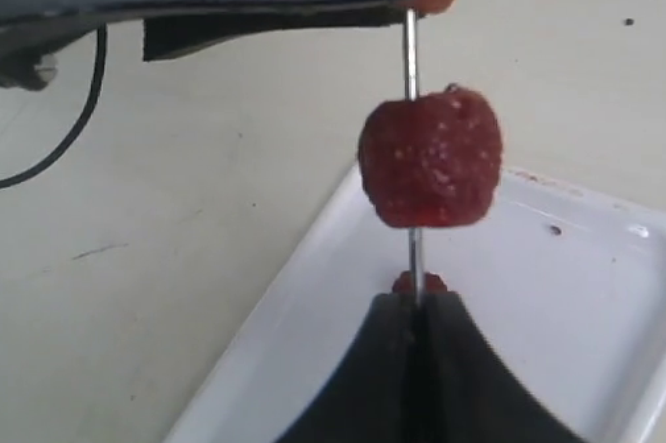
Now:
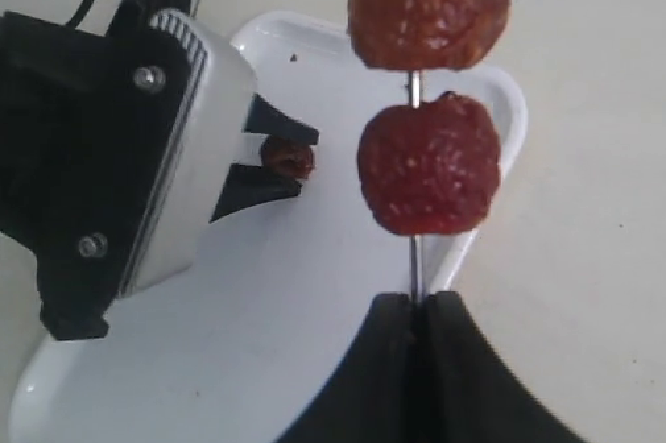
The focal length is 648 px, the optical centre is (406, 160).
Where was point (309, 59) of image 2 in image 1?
hidden
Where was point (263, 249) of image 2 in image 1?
hidden
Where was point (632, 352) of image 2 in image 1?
out of view
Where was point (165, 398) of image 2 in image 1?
out of view
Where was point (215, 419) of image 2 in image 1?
out of view
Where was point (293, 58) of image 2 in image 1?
hidden
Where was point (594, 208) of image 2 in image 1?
out of view
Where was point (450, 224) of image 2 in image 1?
moved
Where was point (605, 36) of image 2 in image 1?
out of view
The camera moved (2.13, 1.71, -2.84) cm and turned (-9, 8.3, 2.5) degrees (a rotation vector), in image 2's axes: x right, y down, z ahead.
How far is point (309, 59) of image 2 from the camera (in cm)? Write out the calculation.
Match in image 1: hidden, so can't triangulate
Estimated depth ≈ 34.2 cm
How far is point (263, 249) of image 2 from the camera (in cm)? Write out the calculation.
Match in image 1: hidden, so can't triangulate
Estimated depth ≈ 30.4 cm
